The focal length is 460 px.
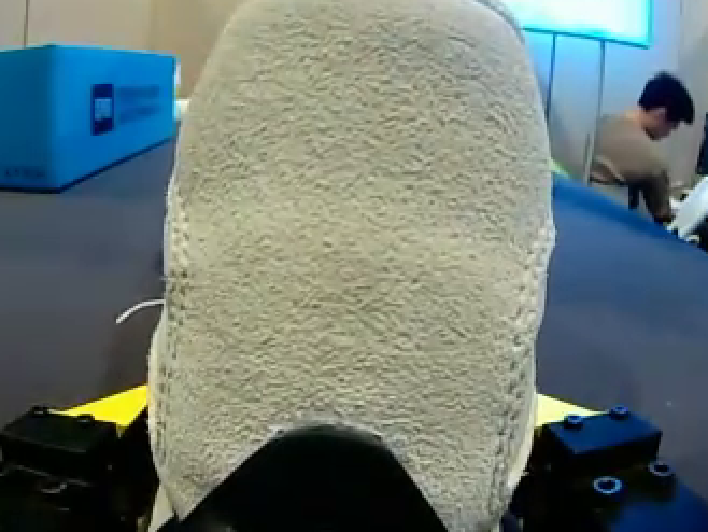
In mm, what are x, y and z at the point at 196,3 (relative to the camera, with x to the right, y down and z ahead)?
(-894, -1484, 2172)

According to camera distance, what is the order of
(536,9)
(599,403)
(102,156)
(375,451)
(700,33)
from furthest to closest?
(700,33) > (536,9) > (102,156) > (599,403) > (375,451)

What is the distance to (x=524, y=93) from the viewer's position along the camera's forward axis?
64 mm

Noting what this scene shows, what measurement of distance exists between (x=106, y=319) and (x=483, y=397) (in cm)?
18.5

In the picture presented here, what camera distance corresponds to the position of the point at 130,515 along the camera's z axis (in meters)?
0.067

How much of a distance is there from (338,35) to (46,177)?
1.362ft

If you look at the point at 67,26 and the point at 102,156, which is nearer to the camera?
the point at 102,156

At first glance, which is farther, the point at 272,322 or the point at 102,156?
the point at 102,156

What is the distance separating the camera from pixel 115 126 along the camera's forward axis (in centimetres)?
46.6

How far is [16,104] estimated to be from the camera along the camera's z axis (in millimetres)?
322

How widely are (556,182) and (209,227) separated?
634mm

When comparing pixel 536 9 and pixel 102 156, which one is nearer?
pixel 102 156

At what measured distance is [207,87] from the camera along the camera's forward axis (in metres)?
0.064

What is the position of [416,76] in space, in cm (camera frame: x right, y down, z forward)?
(0.9, -2.7, 6.0)

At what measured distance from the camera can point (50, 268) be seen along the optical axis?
225 millimetres

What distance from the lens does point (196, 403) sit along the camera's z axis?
0.203 ft

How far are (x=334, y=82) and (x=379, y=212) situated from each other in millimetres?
19

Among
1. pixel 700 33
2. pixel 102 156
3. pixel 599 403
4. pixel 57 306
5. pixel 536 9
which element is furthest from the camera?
pixel 700 33

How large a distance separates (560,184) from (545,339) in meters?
0.458

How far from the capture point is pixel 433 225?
62 mm

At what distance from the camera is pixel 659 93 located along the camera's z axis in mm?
1411

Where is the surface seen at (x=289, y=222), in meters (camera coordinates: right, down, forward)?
(-0.009, -0.006, 0.061)

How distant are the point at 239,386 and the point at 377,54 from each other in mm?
51
